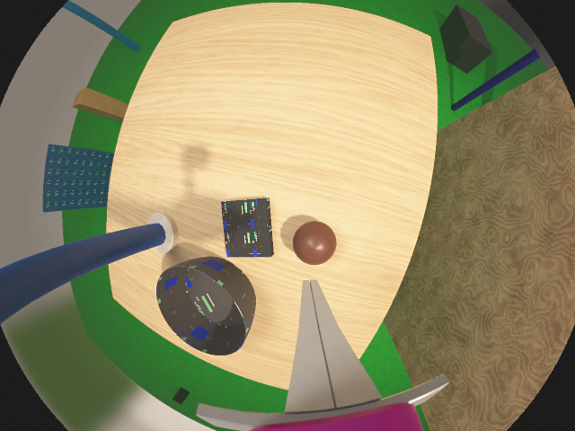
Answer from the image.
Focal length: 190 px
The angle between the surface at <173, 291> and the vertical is 7°.
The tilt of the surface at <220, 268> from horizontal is 84°.
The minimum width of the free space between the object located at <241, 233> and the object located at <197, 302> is 1.2 centimetres.
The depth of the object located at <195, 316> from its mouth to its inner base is 8.7 centimetres.
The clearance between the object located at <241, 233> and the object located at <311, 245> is 4.0 centimetres.
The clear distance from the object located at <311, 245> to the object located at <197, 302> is 10.5 centimetres.
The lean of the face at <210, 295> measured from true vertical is 90°.
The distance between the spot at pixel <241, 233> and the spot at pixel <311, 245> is 12.6 centimetres.
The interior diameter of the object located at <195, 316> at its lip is 18.3 centimetres.
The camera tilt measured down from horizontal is 80°.
